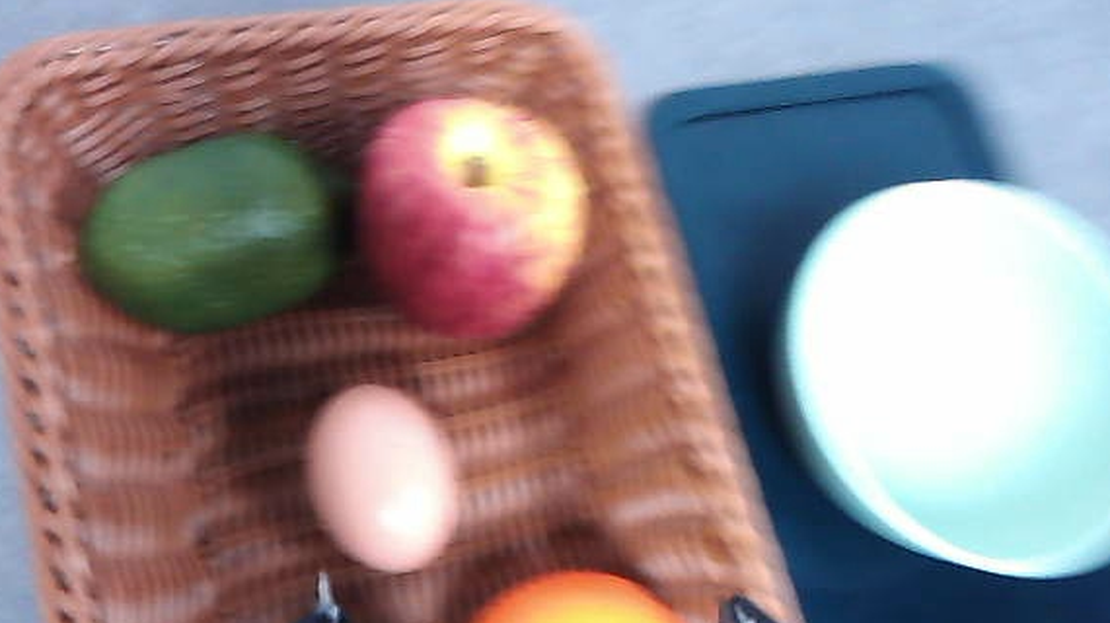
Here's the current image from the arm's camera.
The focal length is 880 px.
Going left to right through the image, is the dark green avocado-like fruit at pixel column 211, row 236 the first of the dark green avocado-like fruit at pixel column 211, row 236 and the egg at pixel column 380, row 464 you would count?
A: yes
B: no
A
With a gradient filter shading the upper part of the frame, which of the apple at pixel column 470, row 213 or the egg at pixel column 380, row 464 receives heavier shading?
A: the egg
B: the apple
B
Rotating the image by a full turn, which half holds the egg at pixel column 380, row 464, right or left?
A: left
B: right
A
